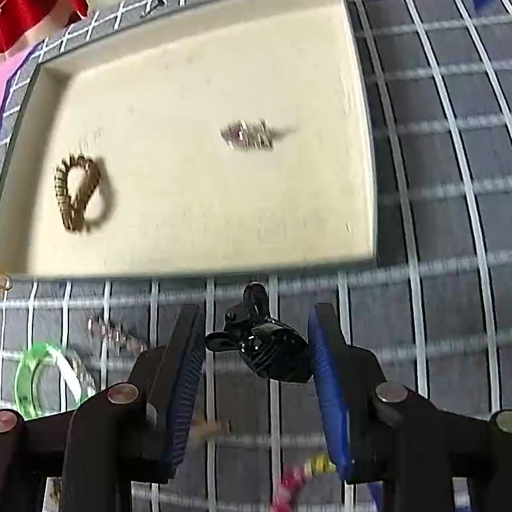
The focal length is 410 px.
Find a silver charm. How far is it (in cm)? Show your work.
Position in the image: (244, 137)
Endpoints: (220, 134), (275, 134)
Apparent span = 275 - 220 = 55 px
True span ≈ 3.5 cm
Depth = focal length · true span / apparent span = 410 · 3.5 / 55 = 26.1 cm
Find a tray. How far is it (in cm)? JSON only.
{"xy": [145, 101], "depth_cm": 30.4}
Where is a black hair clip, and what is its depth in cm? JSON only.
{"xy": [273, 349], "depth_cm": 12.0}
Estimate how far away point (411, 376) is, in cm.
18.4
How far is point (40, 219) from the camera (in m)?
0.302
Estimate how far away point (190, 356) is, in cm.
9.4
